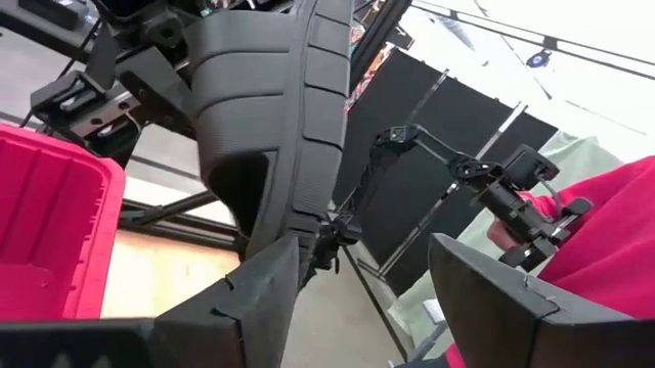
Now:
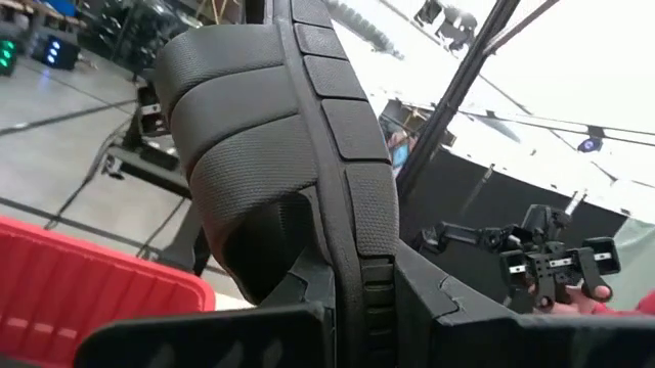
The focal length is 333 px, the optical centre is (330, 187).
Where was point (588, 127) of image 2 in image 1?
[545, 37]
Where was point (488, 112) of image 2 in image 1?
[452, 13]
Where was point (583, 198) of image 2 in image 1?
[524, 109]
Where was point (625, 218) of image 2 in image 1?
[556, 130]
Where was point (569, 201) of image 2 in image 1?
[511, 112]
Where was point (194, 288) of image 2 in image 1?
[98, 168]
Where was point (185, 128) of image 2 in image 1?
moved
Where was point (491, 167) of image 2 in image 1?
[445, 72]
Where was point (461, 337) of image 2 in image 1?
on the gripper
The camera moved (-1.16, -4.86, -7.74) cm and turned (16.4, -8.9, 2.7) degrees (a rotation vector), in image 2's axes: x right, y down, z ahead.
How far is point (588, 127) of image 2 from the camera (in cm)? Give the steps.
Same point in image 1: (545, 37)
Lens distortion: small
Without the rotation = (545, 37) rotated by (-16.4, 8.9, -2.7) degrees = (597, 120)
Shift in x = 597 − 588 = 9 px, too small to triangulate
Depth ≈ 287.9 cm
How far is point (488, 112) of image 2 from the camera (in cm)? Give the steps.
Same point in image 1: (452, 13)
Lens distortion: small
Without the rotation = (452, 13) rotated by (-16.4, 8.9, -2.7) degrees = (492, 108)
Shift in x = 492 − 488 = 4 px, too small to triangulate
Depth ≈ 385.3 cm
